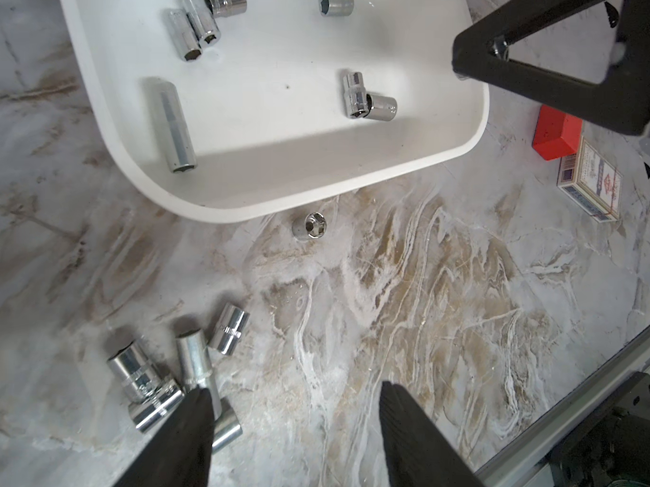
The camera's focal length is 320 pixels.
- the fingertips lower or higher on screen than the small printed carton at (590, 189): lower
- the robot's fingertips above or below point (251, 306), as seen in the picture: below
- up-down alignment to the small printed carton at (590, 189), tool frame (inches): down: 1.6
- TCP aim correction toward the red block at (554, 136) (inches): right: 10.4; up: 0.4
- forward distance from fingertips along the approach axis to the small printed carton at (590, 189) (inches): 10.4
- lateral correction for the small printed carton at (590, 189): right
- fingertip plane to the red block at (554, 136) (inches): 10.6
